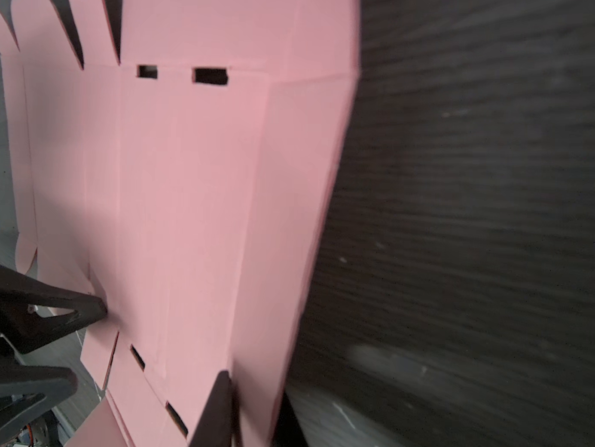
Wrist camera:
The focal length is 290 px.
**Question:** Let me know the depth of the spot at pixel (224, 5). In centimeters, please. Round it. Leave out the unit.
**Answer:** 7

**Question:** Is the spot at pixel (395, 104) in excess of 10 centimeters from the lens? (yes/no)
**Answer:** no

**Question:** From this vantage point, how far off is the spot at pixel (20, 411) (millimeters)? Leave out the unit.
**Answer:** 129

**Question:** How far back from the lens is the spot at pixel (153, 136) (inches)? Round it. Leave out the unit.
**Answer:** 4

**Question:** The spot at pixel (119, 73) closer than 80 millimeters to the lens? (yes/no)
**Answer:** no

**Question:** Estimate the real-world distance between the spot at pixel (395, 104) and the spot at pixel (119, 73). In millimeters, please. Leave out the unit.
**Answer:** 110

